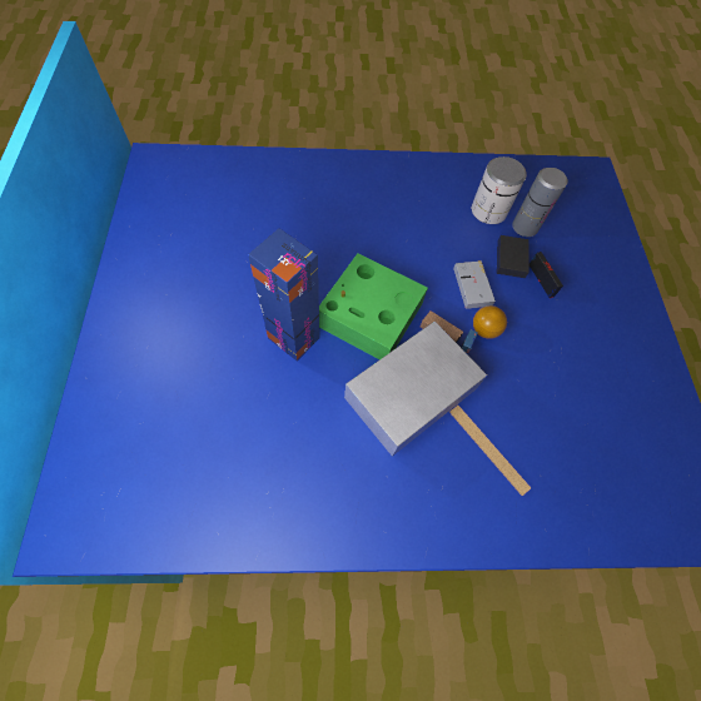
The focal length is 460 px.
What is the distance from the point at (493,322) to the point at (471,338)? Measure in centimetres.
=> roughly 5.1 cm
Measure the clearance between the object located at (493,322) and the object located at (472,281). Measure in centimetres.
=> roughly 2.1 cm
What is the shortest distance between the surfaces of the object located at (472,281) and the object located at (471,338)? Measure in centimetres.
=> roughly 7.1 cm
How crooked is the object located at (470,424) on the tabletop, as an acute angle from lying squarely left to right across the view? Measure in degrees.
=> roughly 53 deg
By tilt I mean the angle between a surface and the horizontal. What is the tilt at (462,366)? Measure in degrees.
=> roughly 0 deg
